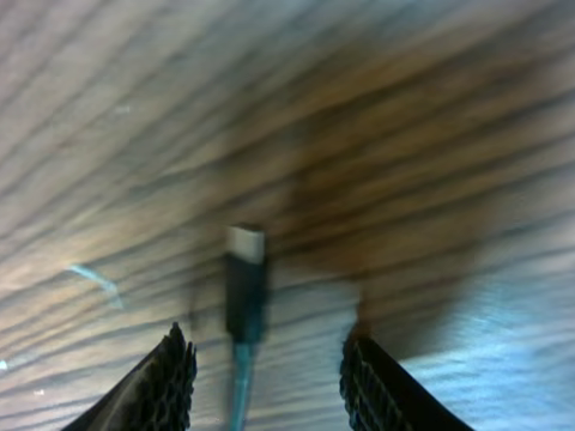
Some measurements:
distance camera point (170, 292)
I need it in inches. 4.0 inches
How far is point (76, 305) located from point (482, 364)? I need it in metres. 0.109 metres
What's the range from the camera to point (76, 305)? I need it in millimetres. 110 millimetres
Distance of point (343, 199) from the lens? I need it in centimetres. 8.3 centimetres
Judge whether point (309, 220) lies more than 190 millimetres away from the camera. no
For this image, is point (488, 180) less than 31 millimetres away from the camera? no
